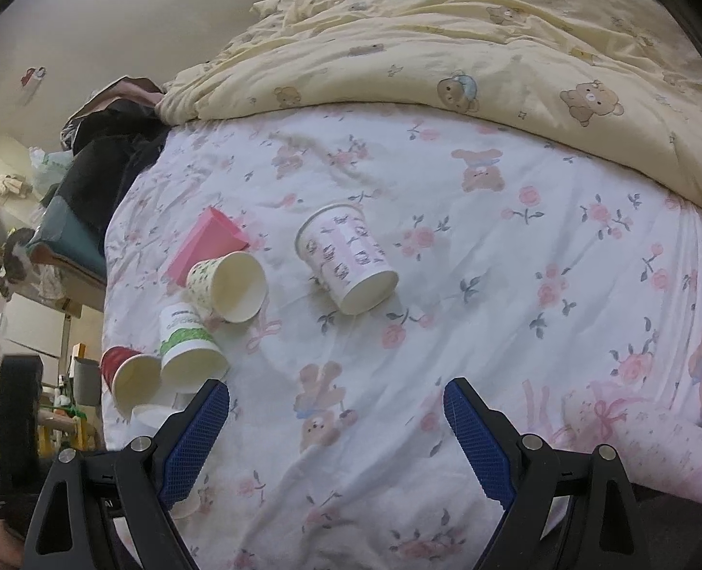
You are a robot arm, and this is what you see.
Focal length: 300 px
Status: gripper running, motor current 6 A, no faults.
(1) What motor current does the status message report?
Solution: The reported motor current is 6 A.
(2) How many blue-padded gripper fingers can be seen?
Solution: There are two blue-padded gripper fingers.
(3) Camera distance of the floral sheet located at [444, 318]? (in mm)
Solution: 222mm
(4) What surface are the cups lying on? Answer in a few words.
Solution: A bed with a floral sheet
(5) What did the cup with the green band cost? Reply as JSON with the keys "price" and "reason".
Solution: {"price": null, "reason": "The photo can't show what the cup cost."}
